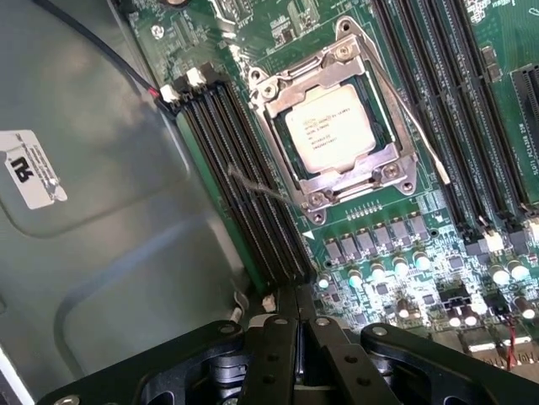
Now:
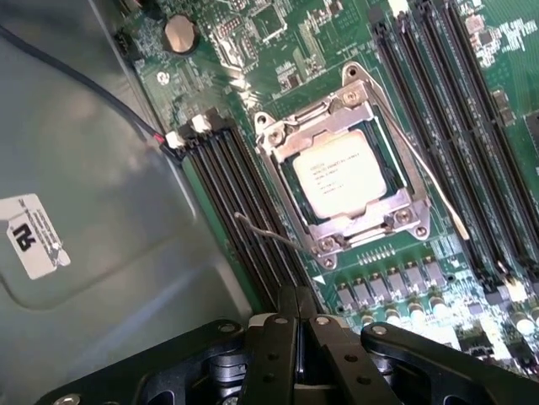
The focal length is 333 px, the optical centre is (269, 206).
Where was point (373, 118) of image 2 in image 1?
[364, 73]
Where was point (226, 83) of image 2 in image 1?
[220, 38]
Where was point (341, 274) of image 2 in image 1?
[330, 229]
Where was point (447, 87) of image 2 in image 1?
[438, 42]
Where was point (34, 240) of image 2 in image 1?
[31, 174]
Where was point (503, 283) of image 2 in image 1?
[482, 237]
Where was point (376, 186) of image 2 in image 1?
[365, 141]
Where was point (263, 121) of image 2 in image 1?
[256, 77]
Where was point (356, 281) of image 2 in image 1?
[344, 236]
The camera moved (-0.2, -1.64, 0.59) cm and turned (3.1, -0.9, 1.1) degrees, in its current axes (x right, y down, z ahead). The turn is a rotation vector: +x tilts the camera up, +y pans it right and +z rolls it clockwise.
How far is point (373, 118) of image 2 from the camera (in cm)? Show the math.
Match in image 1: (364, 73)
Lens distortion: small
Corrected for the turn = (364, 73) rotated by (-3.1, 0.9, -1.1) degrees = (365, 91)
Disparity in y = 91 - 118 = -27 px
Pixels from centre = 91 - 206 = -115 px
Depth = (focal length × move down - pixels from centre × move ahead) / disparity = (333 × (-1.64) - (-115) × 0.59) / (-27) = (-546.12 - (-67.85)) / (-27) = -478.27 / (-27) = 17.7 cm
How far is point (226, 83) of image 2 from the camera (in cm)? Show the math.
Match in image 1: (220, 38)
Lens distortion: small
Corrected for the turn = (220, 38) rotated by (-3.1, 0.9, -1.1) degrees = (224, 61)
Disparity in y = 61 - 83 = -22 px
Pixels from centre = 61 - 206 = -145 px
Depth = (focal length × move down - pixels from centre × move ahead) / disparity = (333 × (-1.64) - (-145) × 0.59) / (-22) = (-546.12 - (-85.55)) / (-22) = -460.57 / (-22) = 20.9 cm
